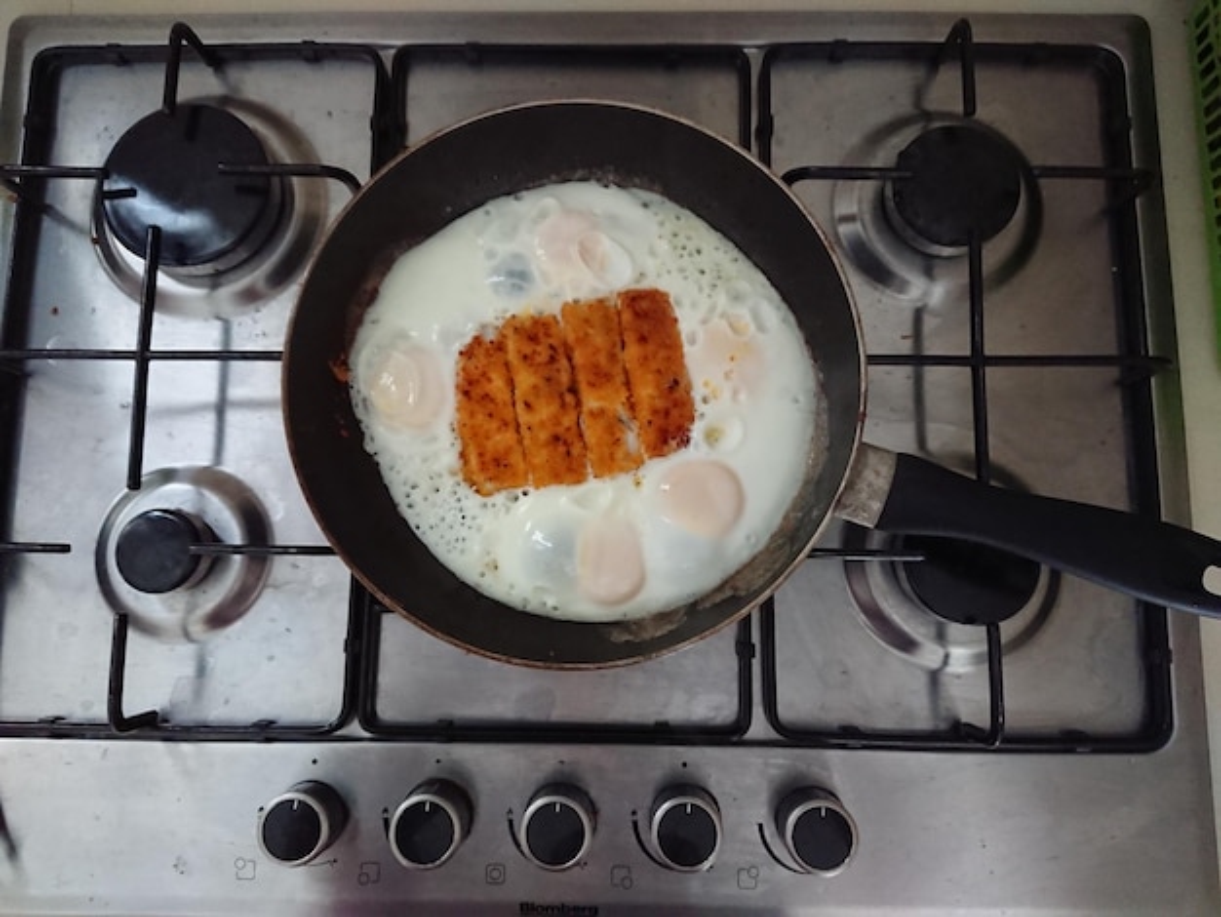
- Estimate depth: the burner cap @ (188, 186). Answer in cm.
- ~74.3 cm.
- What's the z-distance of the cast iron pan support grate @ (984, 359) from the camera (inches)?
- ~28.8 in.
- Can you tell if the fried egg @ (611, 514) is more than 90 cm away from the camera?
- No.
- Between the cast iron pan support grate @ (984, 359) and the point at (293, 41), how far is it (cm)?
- ~42.7 cm.
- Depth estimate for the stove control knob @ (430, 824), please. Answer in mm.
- ~702 mm.
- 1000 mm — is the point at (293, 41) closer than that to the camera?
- Yes.
